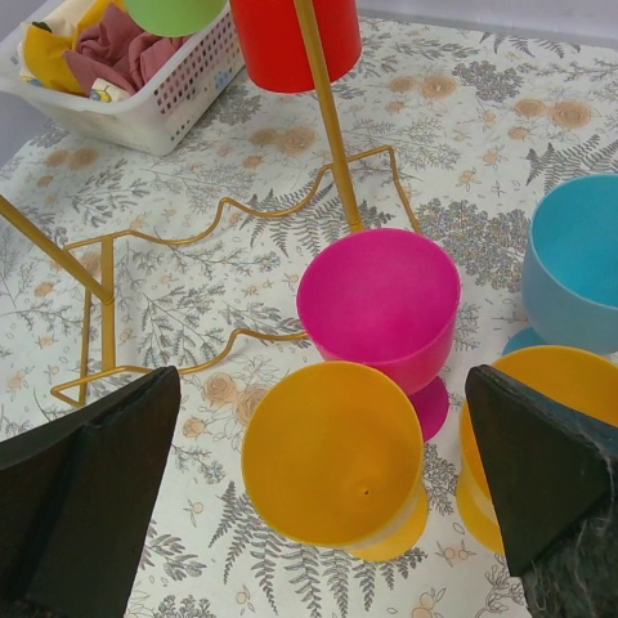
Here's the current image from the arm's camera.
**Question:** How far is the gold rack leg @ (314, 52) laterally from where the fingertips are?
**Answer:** Left by 0.007 meters.

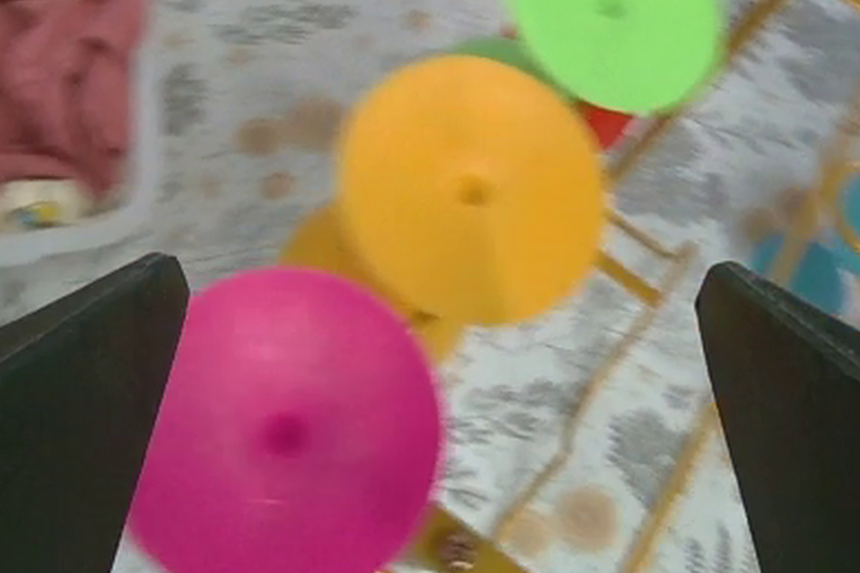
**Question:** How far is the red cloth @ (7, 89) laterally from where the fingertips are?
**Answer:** Left by 0.238 meters.

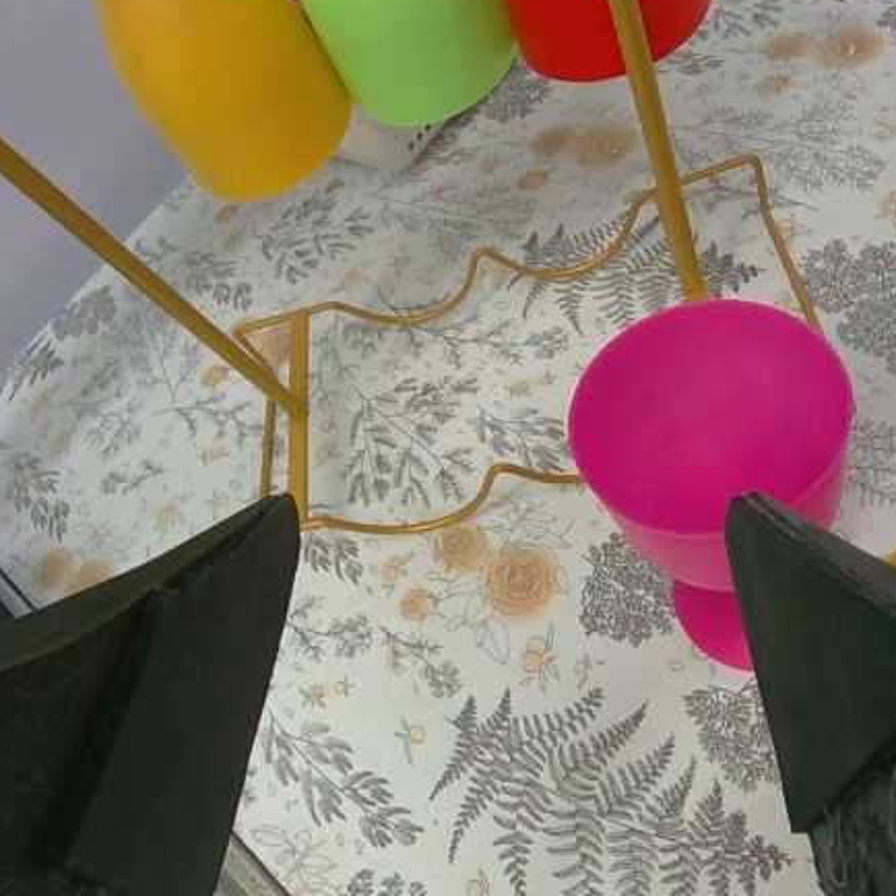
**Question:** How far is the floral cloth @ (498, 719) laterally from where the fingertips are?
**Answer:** Left by 0.008 meters.

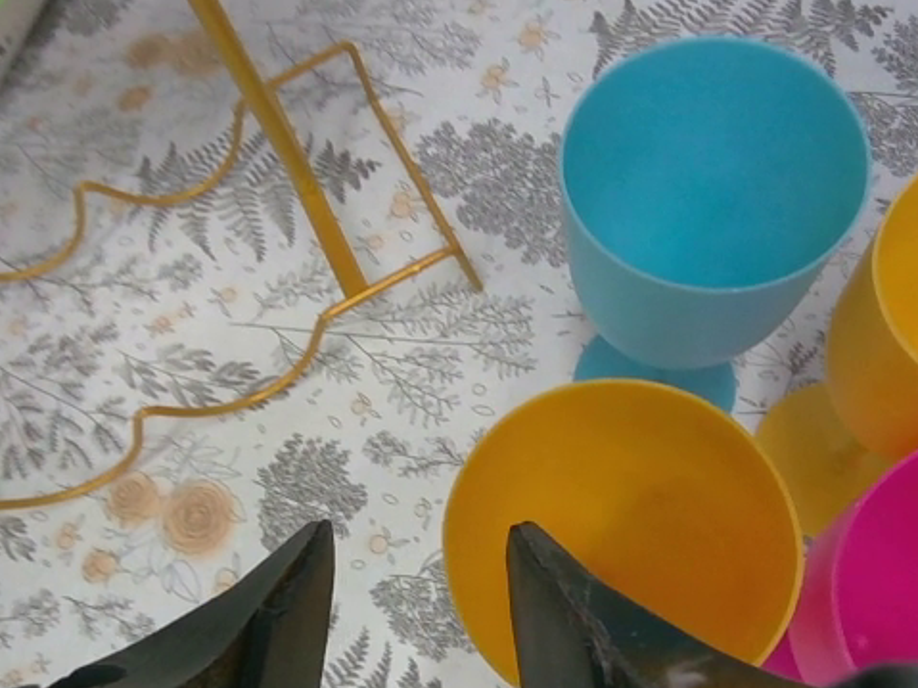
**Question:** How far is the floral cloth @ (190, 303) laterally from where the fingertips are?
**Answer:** Left by 0.134 meters.

